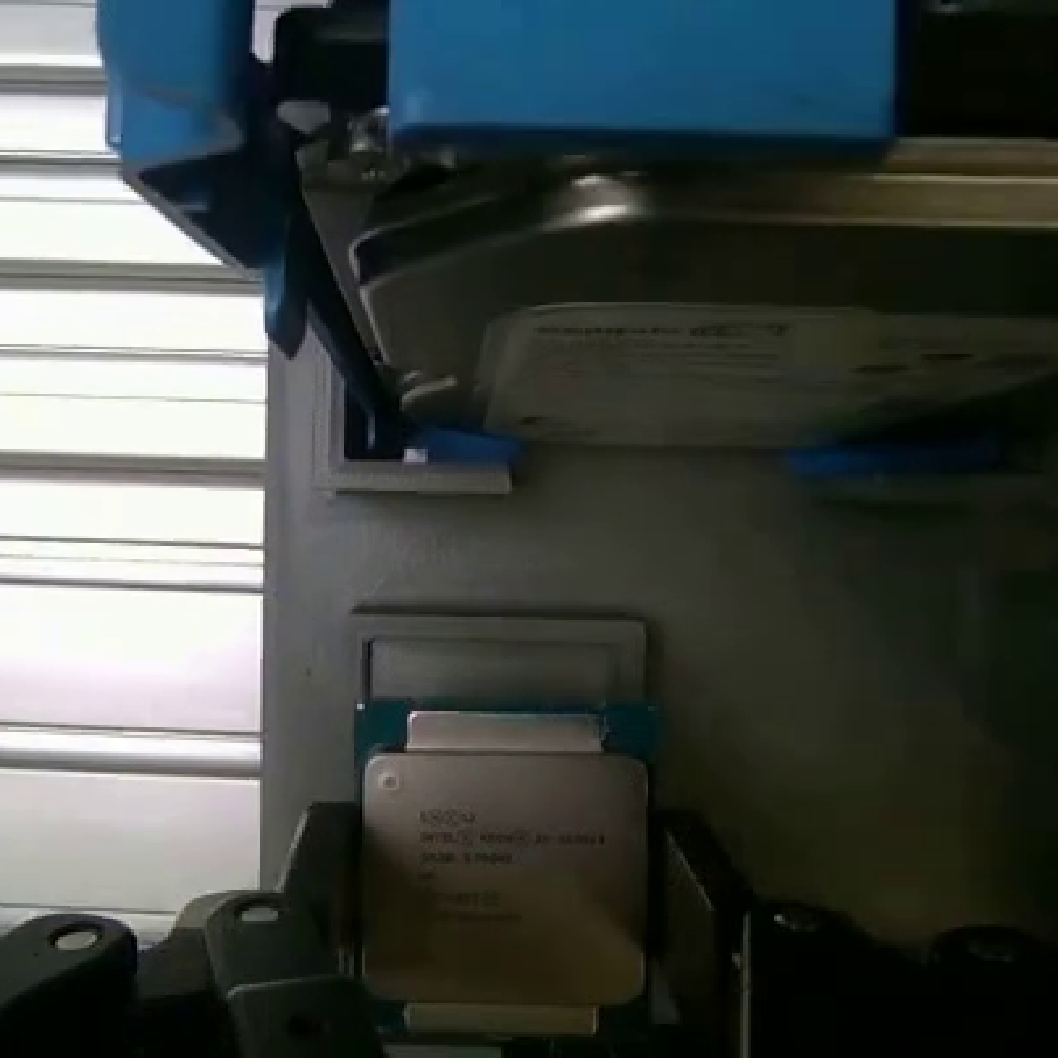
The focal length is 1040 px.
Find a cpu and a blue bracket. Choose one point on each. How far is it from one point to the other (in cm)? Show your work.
Cpu: pixel (502, 862), depth ≈ 13.7 cm
Blue bracket: pixel (628, 11), depth ≈ 5.2 cm
Offset across the image ≈ 6.9 cm
Depth offset = 13.7 - 5.2 = 8.5 cm
Distance = √(offset across the image² + depth offset²) = √(6.9² + 8.5²) = 10.9 cm
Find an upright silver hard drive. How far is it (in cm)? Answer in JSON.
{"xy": [760, 350], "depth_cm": 10.2}
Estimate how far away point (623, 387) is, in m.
0.129
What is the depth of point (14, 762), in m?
0.224
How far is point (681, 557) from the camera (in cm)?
20.6
